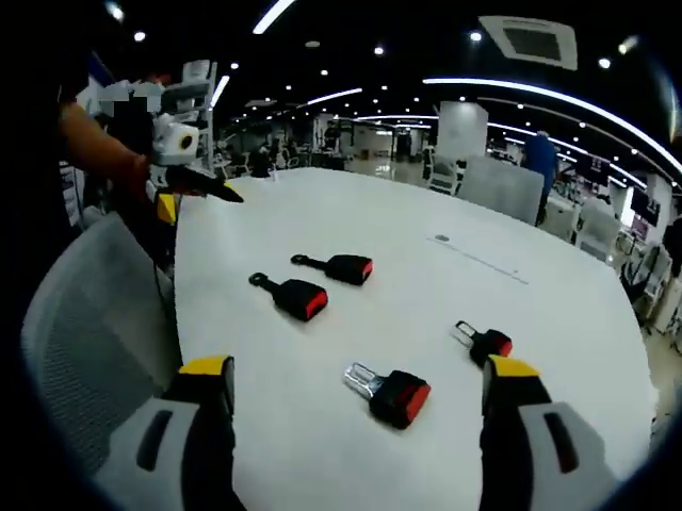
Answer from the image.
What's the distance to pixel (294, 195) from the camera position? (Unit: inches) I'd estimate 51.8 inches.
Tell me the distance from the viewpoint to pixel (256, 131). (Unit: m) That's 5.512 meters.
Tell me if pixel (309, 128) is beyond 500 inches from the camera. Nope.
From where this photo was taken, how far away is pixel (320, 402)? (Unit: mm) Its depth is about 199 millimeters.
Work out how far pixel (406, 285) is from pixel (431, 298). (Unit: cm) Around 5.5 centimeters.
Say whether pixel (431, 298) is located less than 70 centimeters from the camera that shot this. Yep.
